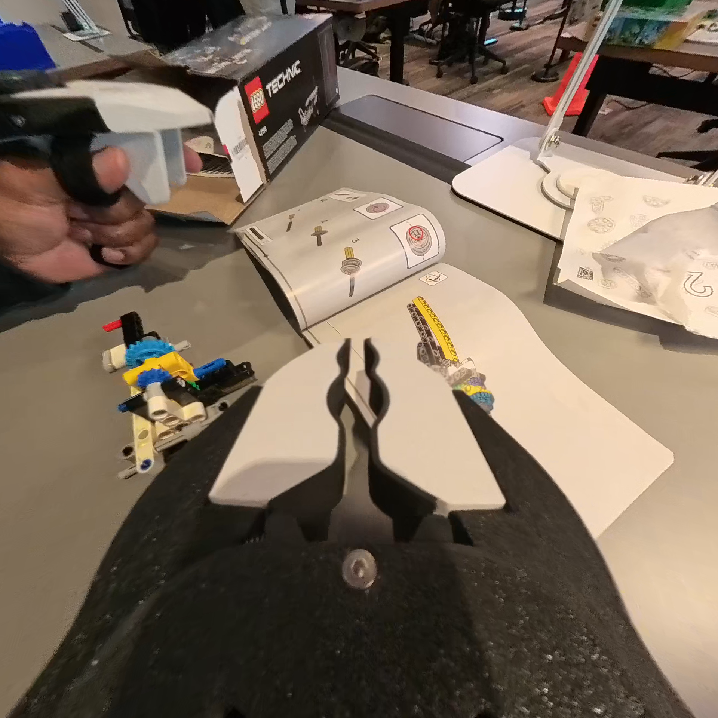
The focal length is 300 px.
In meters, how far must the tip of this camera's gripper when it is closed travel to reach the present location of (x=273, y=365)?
0.088

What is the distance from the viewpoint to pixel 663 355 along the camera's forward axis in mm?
194

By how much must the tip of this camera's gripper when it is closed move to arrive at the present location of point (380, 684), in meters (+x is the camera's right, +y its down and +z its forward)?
(0.003, 0.051, -0.105)

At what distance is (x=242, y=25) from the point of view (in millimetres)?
381

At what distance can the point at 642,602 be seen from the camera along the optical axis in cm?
12.8

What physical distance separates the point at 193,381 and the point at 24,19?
7730mm

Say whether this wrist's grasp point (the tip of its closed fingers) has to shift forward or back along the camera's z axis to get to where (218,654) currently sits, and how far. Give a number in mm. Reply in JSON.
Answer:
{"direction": "back", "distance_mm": 104}

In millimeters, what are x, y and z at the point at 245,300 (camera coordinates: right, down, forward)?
(-93, -48, 246)

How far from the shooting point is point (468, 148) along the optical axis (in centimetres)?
36.9

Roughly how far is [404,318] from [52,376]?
0.251m

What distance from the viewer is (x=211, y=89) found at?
12.06 inches

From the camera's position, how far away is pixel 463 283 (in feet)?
0.716

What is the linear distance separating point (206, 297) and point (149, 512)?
22.2 centimetres

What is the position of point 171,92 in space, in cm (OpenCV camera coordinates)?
(-11.1, -15.7, 17.8)

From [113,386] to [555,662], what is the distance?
25.7 centimetres

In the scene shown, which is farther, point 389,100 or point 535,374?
point 389,100

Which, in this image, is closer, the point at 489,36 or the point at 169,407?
the point at 169,407

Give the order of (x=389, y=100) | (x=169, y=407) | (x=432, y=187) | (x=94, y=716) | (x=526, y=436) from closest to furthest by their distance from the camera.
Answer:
(x=94, y=716)
(x=169, y=407)
(x=526, y=436)
(x=432, y=187)
(x=389, y=100)

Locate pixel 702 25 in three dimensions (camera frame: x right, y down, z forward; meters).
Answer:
(1.165, -1.132, 1.023)

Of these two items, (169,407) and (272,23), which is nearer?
(169,407)

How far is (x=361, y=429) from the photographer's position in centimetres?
17.9

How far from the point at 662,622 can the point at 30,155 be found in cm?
38.8

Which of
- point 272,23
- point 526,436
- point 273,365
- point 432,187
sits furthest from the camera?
point 272,23

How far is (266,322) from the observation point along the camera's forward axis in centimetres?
23.1

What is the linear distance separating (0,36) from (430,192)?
66.76 inches

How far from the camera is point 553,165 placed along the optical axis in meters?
0.317

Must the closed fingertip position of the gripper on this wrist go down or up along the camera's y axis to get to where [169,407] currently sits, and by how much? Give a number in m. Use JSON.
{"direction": "down", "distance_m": 0.030}
